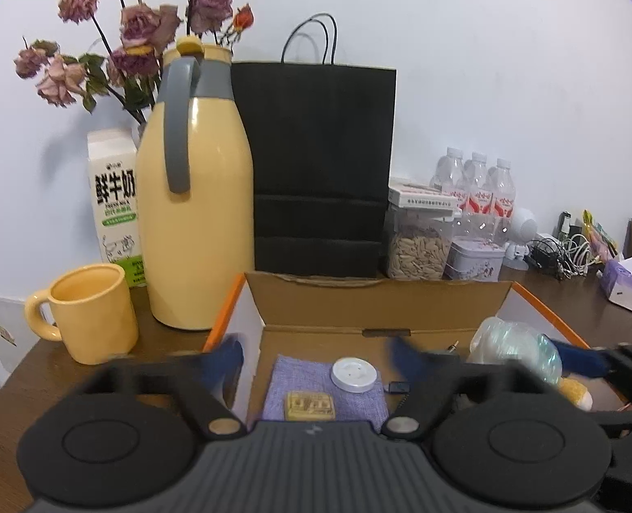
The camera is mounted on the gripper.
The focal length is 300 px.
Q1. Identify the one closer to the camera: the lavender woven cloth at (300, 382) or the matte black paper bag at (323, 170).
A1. the lavender woven cloth

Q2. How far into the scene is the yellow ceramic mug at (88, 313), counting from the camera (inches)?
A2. 8.7 in

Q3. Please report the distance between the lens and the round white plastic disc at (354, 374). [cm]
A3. 25.2 cm

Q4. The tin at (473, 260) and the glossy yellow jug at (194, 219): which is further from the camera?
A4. the tin

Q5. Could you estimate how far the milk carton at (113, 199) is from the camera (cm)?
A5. 33.9 cm

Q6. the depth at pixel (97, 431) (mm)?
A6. 46 mm

